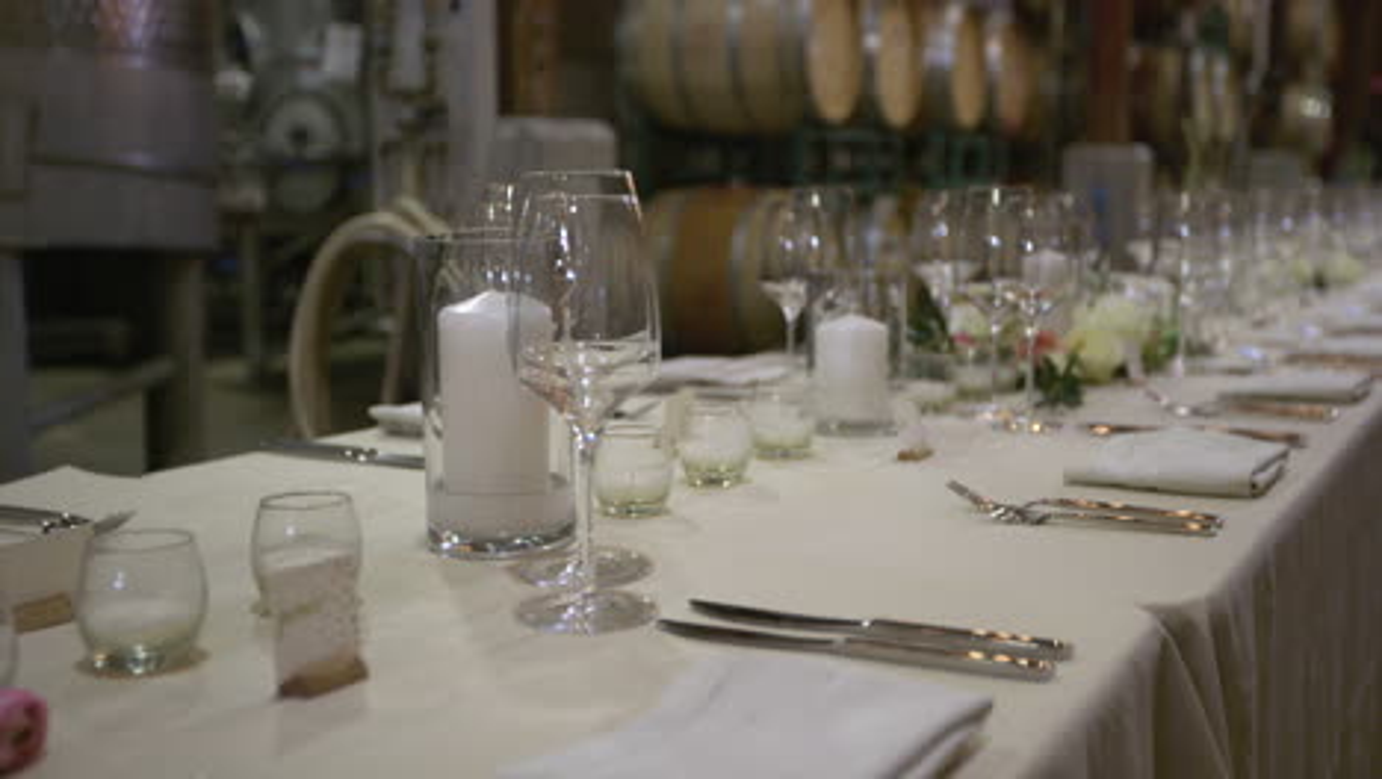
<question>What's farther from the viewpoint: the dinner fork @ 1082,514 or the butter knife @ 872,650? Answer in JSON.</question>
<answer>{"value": "dinner fork"}</answer>
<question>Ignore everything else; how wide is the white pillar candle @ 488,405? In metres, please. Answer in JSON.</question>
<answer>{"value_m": 0.056}</answer>
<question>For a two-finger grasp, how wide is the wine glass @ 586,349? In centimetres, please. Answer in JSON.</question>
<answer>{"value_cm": 7.7}</answer>
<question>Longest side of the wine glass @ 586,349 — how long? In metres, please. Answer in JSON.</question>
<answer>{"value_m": 0.241}</answer>
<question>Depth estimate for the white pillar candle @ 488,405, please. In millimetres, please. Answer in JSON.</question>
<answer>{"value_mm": 1145}</answer>
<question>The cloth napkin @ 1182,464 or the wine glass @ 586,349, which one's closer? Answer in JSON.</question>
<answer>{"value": "wine glass"}</answer>
